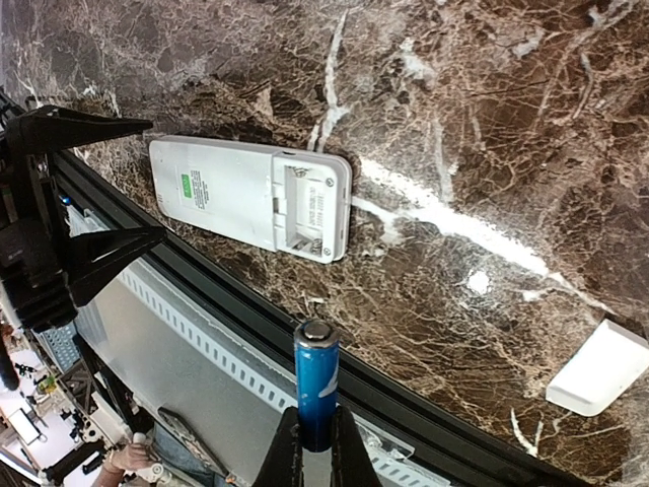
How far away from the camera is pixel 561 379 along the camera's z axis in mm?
145

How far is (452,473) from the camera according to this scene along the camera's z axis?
22.3 centimetres

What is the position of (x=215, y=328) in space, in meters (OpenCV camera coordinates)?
(-0.084, 0.071, 0.279)

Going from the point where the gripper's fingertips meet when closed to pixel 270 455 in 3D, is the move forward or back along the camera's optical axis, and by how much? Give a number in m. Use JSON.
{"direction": "back", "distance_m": 0.026}

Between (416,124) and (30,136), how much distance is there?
0.185 meters

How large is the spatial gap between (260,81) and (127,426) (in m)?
0.966

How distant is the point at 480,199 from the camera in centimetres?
13.6

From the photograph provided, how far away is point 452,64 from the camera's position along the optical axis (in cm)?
11.7

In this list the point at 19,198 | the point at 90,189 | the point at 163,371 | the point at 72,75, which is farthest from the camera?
the point at 163,371

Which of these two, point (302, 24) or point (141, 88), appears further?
point (141, 88)

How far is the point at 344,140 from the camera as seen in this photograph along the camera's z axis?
0.512 feet

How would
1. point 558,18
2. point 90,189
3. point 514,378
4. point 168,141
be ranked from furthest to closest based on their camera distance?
point 90,189, point 168,141, point 514,378, point 558,18

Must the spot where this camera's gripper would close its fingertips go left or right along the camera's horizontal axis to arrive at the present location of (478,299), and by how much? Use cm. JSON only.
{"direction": "right", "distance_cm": 7.9}

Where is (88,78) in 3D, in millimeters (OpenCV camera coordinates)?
(-201, -147, 239)

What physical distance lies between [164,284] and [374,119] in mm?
240

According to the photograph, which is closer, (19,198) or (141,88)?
(19,198)

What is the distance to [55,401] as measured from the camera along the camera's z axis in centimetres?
222.0

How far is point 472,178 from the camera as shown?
0.439ft

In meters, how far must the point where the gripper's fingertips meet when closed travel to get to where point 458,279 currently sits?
0.100

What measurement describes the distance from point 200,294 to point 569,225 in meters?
0.265

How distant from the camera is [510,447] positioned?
18.3cm

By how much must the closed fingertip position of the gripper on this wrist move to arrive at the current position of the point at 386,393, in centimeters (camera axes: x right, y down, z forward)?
(4.9, 4.9, 12.5)

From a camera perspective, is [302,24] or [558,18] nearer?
[558,18]

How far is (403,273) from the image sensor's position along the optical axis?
0.171 meters

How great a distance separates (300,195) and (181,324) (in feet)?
0.711

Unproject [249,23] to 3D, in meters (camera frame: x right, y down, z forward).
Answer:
(-0.033, -0.112, 0.150)

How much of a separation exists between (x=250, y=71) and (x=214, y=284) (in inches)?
6.37
